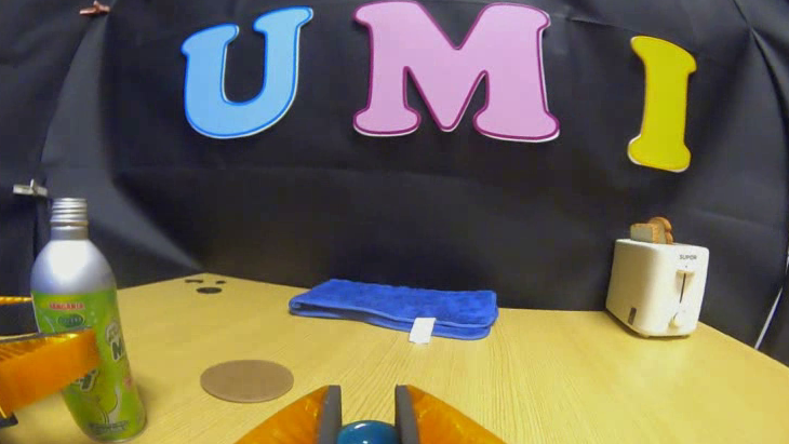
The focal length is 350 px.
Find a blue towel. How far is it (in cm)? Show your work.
Pixel: (380, 304)
Edge pixels: (290, 300), (496, 316)
Span in the image = sqrt((496 - 290)**2 + (316 - 300)**2) = 207 px
True span ~ 37.3 cm
Depth = focal length * true span / span in the image = 350 * 37.3 / 207 = 63.1 cm
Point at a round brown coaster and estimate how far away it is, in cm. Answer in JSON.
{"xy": [241, 379], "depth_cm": 33.5}
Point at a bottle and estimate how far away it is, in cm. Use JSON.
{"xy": [74, 277], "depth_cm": 15.2}
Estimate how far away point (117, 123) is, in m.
0.814
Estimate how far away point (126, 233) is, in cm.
85.9
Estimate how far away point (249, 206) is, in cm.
78.3
